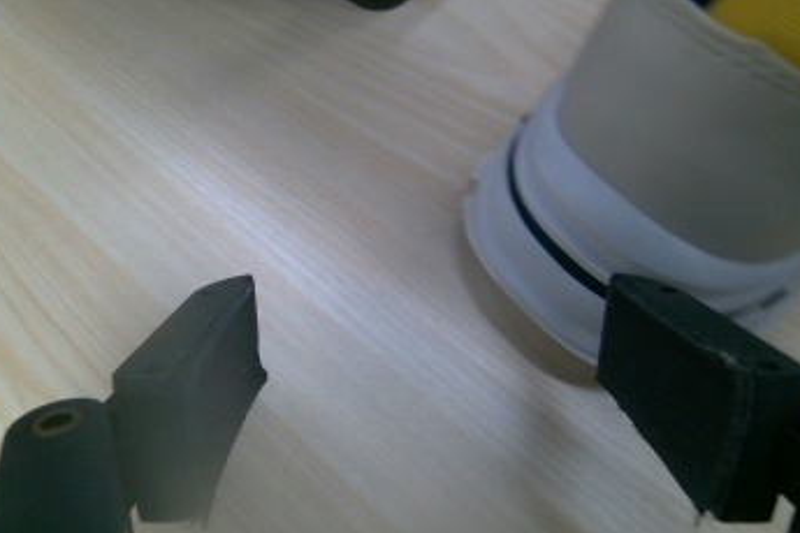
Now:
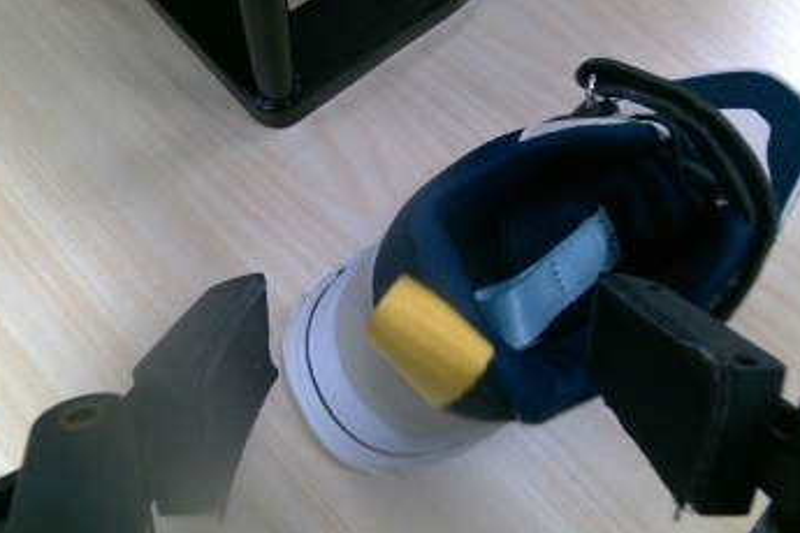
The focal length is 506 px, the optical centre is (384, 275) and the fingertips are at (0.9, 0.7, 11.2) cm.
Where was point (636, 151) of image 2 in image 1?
out of view
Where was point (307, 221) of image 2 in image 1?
[442, 91]
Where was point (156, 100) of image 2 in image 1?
[244, 6]
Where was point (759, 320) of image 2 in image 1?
out of view
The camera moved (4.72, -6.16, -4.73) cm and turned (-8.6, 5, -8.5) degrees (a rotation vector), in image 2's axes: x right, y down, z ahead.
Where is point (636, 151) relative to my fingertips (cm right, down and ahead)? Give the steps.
Same point in image 1: out of view, so can't triangulate
Estimated depth ≈ 13.6 cm
Right of the camera = (x - centre x) × depth / focal length = (636 - 384) × 13.6 / 506 = 6.8 cm
Down from the camera = (y - centre y) × depth / focal length = (151 - 275) × 13.6 / 506 = -3.3 cm
Offset = (right, down, depth) - fingertips = (6.8, -3.3, 13.6) - (0.9, 0.7, 11.2) = (5.9, -4.0, 2.4) cm
Between the fingers? no
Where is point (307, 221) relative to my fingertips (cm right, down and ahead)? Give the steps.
Same point in image 1: (442, 91)
Lens distortion: small
With the camera's turn undone = (442, 91) rotated by (8.6, -5, 8.5) degrees = (434, 10)
Parallax in y = 10 - 221 = -211 px
Pixels from centre = 10 - 275 = -265 px
Depth = (focal length × move down - pixels from centre × move ahead) / parallax = (506 × (-6.16) - (-265) × (-4.73)) / (-211) = (-3116.96 - 1253.45) / (-211) = -4370.41 / (-211) = 20.7 cm
Right of the camera = (x - centre x) × depth / focal length = (307 - 384) × 20.7 / 506 = -3.1 cm
Down from the camera = (y - centre y) × depth / focal length = (221 - 275) × 20.7 / 506 = -2.2 cm
Offset = (right, down, depth) - fingertips = (-3.1, -2.2, 20.7) - (0.9, 0.7, 11.2) = (-4.0, -2.9, 9.5) cm
Between the fingers? no
